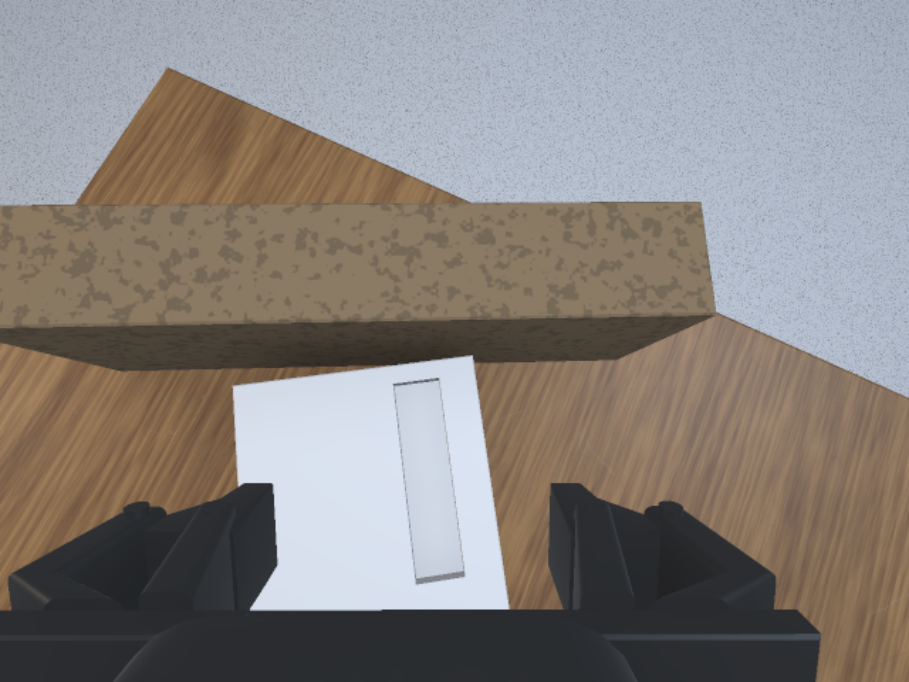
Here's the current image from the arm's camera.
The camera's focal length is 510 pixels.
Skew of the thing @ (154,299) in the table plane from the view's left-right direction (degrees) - 2°
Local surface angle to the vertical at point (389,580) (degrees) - 90°
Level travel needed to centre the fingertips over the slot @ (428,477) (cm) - 0.8 cm
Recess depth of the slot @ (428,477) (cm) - 0.8 cm
